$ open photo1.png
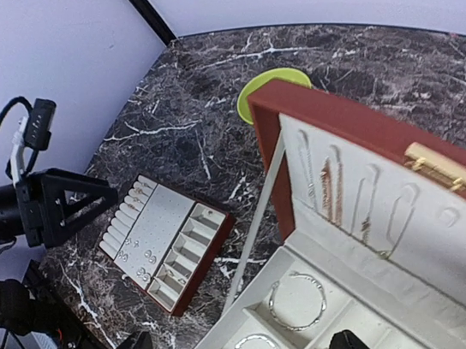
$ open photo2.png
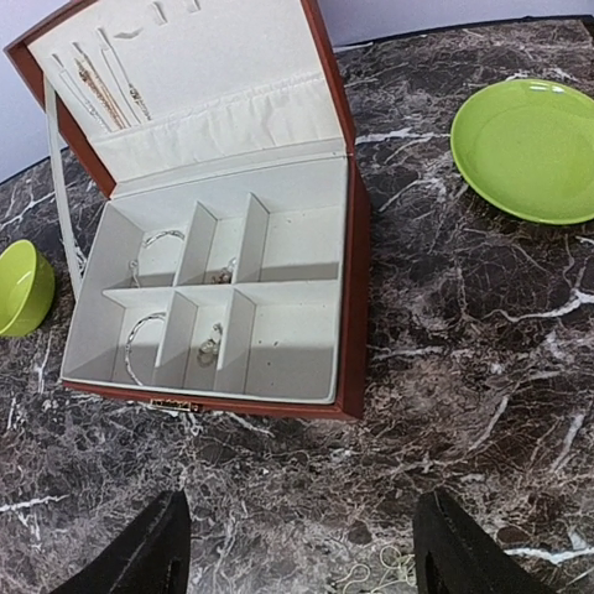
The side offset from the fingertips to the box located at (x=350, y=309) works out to one inch right.
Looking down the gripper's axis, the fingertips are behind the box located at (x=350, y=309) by six inches.
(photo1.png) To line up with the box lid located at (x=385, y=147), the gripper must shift right.
